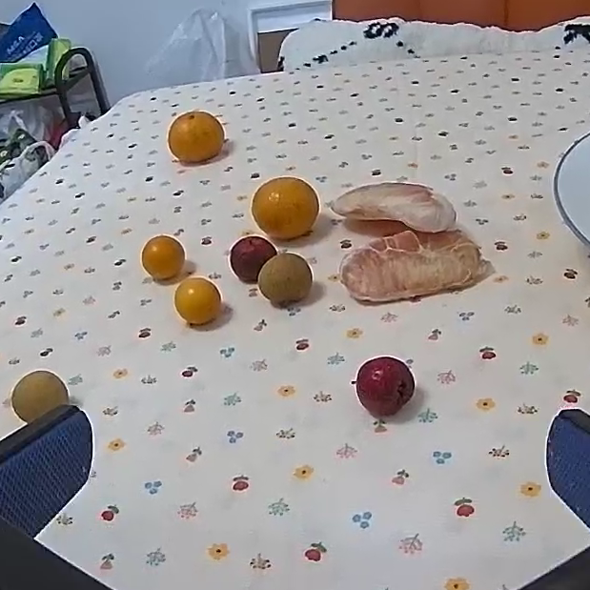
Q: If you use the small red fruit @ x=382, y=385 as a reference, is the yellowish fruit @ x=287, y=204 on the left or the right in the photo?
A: left
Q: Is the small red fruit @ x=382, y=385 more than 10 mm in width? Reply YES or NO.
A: YES
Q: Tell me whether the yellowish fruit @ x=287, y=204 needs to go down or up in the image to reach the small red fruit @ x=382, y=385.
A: down
